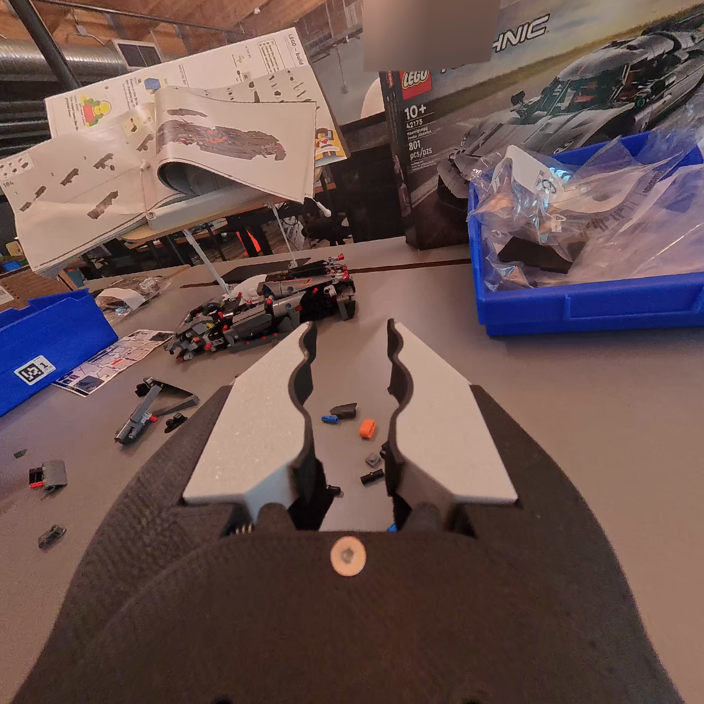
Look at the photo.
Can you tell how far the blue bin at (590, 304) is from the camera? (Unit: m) 0.224 m.
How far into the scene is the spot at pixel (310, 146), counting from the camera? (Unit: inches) 17.9 in.
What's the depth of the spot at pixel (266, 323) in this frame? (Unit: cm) 38.5 cm.
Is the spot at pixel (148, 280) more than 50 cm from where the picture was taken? Yes.
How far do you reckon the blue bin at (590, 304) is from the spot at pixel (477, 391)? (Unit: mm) 200 mm.
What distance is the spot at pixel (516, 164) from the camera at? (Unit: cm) 31.2 cm.
